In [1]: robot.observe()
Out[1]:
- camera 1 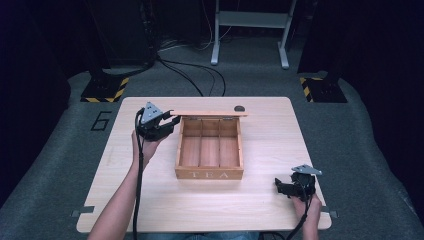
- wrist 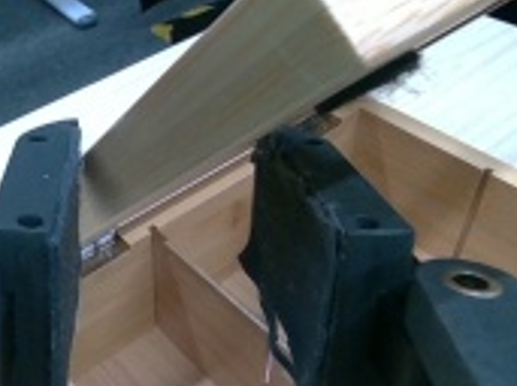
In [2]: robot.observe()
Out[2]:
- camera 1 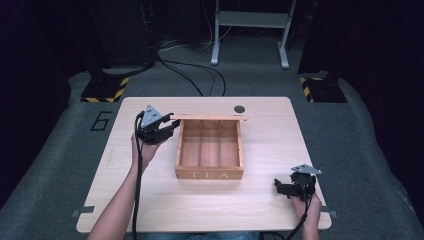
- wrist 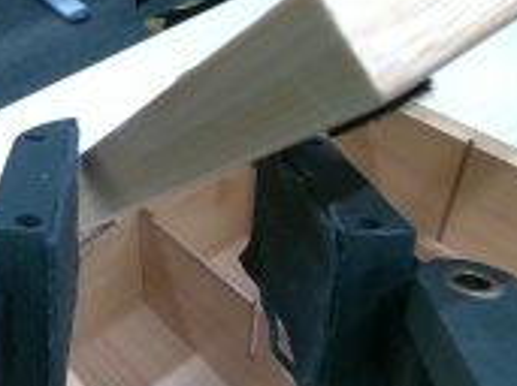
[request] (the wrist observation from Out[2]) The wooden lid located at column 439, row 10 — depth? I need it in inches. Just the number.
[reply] 2.6
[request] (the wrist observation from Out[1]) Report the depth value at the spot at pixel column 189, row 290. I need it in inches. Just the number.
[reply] 11.1
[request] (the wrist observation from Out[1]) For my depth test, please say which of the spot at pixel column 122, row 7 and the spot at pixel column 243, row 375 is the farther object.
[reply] spot at pixel column 122, row 7
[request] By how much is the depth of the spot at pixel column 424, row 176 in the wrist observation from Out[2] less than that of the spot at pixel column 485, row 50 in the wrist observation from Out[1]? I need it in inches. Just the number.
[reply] 8.1
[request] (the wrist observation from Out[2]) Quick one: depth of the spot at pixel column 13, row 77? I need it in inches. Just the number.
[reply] 63.1
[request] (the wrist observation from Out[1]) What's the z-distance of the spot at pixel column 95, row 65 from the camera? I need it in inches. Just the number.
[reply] 66.6
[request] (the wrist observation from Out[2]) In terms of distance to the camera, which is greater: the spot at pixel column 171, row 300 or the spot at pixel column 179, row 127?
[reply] spot at pixel column 171, row 300
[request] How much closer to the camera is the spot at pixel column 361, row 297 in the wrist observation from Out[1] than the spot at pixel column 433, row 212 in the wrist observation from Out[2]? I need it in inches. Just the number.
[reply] 10.5
